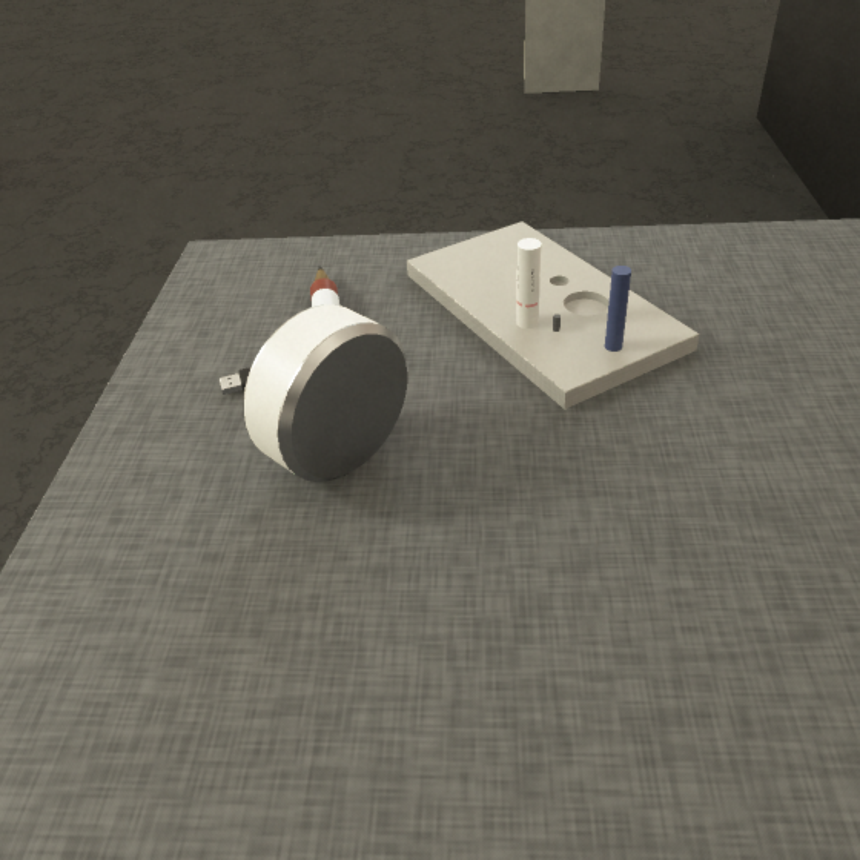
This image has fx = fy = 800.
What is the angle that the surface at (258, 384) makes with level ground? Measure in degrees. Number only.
55
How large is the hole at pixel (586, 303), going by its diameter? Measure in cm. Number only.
2.9
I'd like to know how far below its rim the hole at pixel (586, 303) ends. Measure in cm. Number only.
0.6
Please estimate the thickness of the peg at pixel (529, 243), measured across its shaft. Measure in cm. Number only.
1.4
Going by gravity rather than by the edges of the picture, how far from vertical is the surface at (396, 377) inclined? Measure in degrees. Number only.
0
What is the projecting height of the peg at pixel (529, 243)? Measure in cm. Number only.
5.4
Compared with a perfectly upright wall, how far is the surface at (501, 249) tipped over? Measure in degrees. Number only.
90
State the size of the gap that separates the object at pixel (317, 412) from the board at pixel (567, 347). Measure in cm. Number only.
8.2
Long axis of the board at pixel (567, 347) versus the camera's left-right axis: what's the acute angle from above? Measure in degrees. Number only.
60
